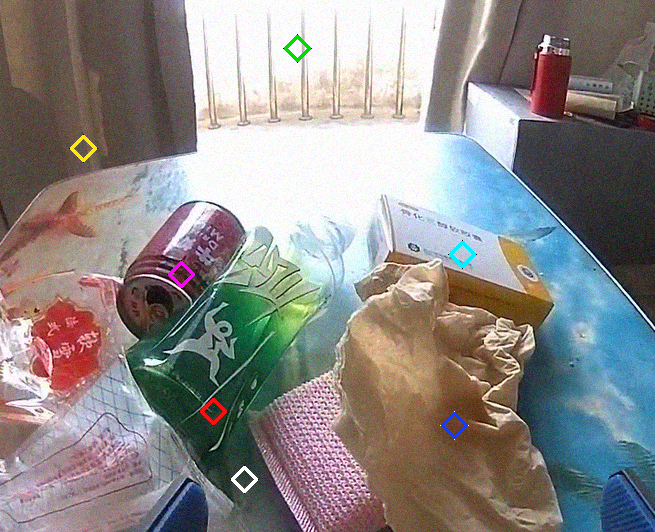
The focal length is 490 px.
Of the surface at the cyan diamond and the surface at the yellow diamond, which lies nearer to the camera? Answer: The surface at the cyan diamond.
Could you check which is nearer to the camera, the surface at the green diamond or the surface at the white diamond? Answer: The surface at the white diamond.
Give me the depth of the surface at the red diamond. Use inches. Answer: 8.0 inches.
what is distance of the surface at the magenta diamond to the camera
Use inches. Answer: 11.0 inches.
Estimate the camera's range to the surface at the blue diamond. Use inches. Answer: 7.6 inches.
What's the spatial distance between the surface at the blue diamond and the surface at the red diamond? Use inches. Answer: 4.1 inches.
